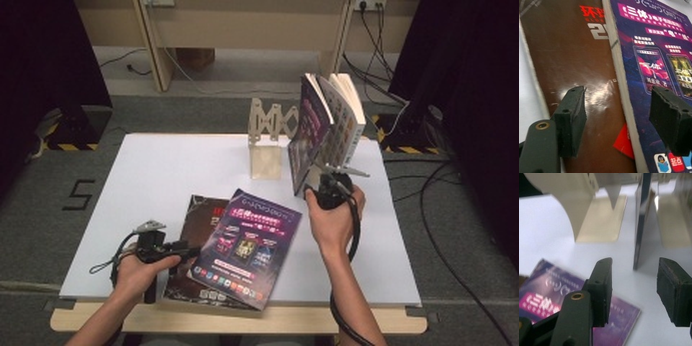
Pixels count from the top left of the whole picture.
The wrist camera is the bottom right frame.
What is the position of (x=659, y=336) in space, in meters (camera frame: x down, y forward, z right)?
(0.093, 0.183, 0.065)

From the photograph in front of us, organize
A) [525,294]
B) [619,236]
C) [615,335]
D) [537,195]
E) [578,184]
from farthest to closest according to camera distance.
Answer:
[537,195] → [578,184] → [619,236] → [525,294] → [615,335]

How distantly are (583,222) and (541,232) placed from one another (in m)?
0.100

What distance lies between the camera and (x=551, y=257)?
1.012 ft

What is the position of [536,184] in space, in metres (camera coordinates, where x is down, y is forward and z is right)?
(-0.101, 0.219, -0.092)

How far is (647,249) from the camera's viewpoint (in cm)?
25.3

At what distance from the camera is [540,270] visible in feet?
0.873

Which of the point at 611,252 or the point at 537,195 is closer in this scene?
the point at 611,252

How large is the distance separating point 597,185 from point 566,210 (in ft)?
0.385

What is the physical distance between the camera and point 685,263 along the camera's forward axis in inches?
8.72

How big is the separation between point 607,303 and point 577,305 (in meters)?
0.018

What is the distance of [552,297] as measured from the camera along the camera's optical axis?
0.241 metres

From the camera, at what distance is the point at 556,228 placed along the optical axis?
0.354 metres

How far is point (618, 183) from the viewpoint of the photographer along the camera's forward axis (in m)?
0.318

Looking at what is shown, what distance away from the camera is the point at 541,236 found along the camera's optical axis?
0.354 meters

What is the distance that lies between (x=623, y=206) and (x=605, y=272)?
0.276 metres

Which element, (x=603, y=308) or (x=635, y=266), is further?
(x=635, y=266)
